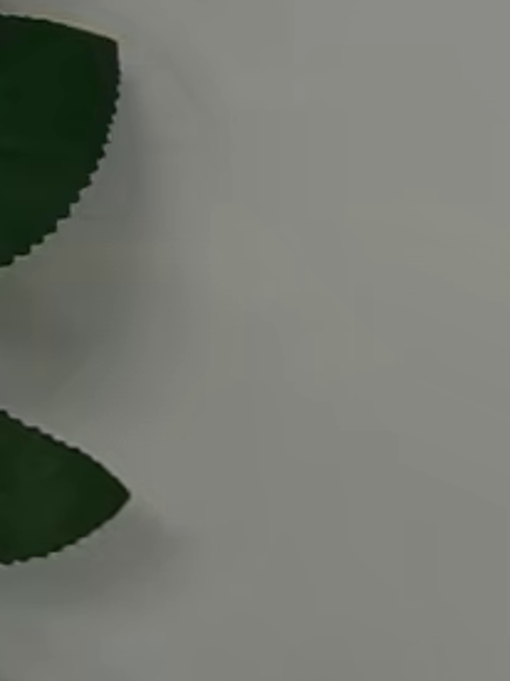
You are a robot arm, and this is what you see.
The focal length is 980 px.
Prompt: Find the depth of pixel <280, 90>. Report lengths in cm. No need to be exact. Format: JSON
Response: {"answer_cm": 22}

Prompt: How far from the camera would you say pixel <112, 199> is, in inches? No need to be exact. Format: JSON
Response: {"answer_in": 9}

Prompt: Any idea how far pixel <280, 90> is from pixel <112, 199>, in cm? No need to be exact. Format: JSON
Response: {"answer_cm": 4}

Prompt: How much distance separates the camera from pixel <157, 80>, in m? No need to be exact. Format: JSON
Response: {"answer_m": 0.22}

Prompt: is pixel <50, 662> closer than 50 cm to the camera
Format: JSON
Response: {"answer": true}

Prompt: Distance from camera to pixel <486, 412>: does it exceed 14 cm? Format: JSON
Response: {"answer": true}

